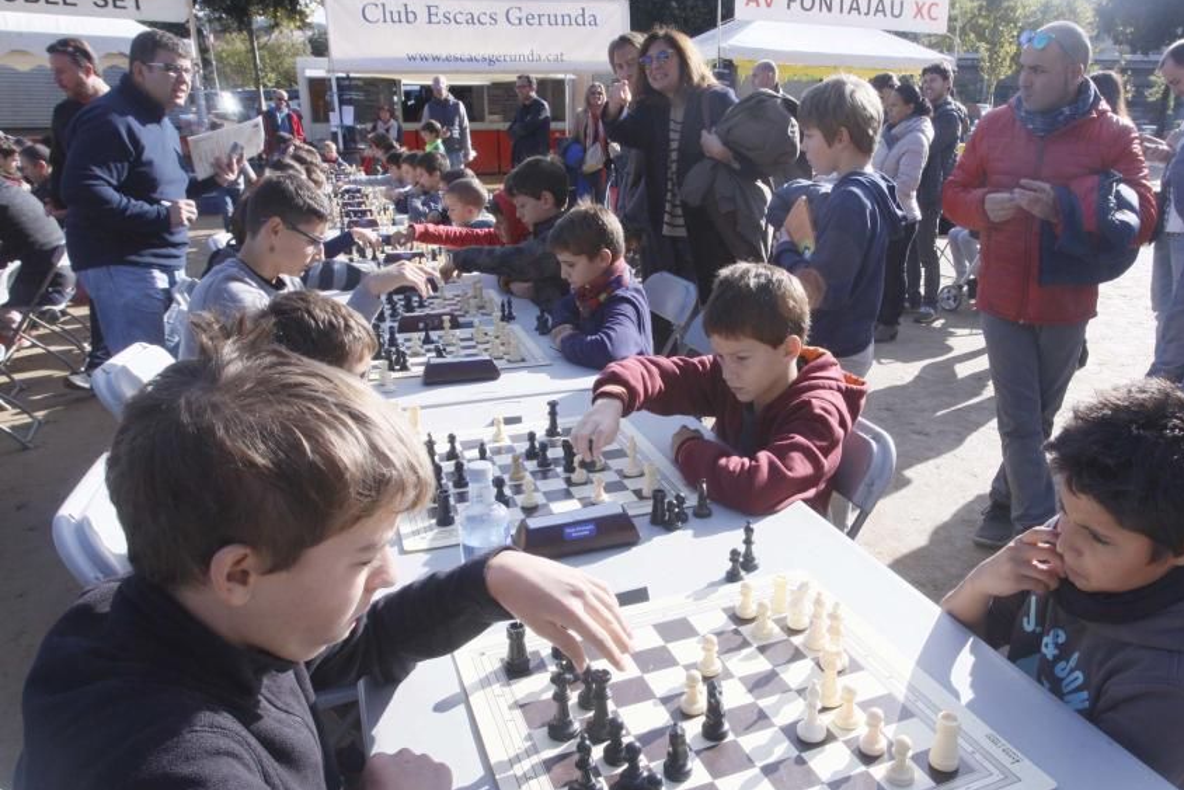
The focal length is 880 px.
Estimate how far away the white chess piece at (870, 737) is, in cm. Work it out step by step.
Opposite edges: (881, 711), (867, 758)
Physical size ≈ 7.4 cm
Size in pixels = √((881 - 867)² + (758 - 711)²) = 49 px
Depth = focal length × physical size / size in pixels = 880 × 7.4 / 49 = 132.9 cm
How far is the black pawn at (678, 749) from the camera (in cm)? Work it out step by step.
Opposite edges: (677, 723), (676, 783)
Physical size ≈ 8.7 cm
Size in pixels = √((677 - 676)² + (783 - 723)²) = 60 px
Depth = focal length × physical size / size in pixels = 880 × 8.7 / 60 = 127.6 cm
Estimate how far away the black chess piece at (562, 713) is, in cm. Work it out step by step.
Opposite edges: (555, 671), (566, 742)
Physical size ≈ 11.1 cm
Size in pixels = √((566 - 555)² + (742 - 671)²) = 72 px
Depth = focal length × physical size / size in pixels = 880 × 11.1 / 72 = 135.7 cm
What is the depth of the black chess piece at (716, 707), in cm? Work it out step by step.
Opposite edges: (715, 678), (715, 743)
Physical size ≈ 10.0 cm
Size in pixels = 743 - 678 = 65 px
Depth = focal length × physical size / size in pixels = 880 × 10.0 / 65 = 135.4 cm
